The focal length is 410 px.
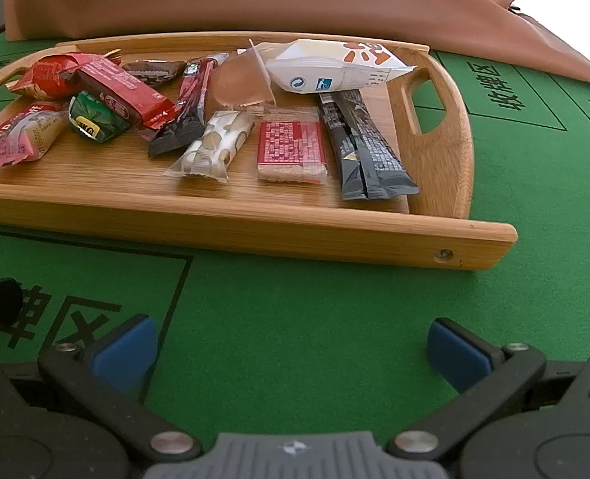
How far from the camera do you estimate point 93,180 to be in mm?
215

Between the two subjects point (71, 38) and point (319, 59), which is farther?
point (71, 38)

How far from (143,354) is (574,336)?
0.575 ft

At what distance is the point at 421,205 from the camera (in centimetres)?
19.2

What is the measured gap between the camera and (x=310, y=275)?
181 mm

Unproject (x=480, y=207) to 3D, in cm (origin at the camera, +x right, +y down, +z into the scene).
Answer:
(10.4, -1.7, 21.9)

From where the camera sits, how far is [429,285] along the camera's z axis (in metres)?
0.177

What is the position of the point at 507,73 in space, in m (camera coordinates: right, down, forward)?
(0.225, -0.173, 0.378)

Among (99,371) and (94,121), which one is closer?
(99,371)

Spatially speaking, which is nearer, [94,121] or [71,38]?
[94,121]

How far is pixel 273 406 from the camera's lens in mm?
139

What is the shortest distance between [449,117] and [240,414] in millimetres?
182

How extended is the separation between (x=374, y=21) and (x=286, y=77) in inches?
8.93

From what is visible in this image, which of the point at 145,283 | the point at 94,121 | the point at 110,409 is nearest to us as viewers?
the point at 110,409

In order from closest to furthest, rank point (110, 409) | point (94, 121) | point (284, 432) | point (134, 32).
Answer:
point (110, 409) < point (284, 432) < point (94, 121) < point (134, 32)

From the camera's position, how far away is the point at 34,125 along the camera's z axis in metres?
0.216

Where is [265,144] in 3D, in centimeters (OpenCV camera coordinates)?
(-1.6, -5.2, 22.4)

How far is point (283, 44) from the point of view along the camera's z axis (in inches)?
9.49

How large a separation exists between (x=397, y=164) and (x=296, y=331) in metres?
0.098

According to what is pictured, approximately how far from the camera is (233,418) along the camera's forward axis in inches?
5.31

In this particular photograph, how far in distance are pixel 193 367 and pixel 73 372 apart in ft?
0.249

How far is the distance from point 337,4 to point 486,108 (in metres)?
0.213

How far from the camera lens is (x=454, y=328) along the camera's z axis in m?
0.121
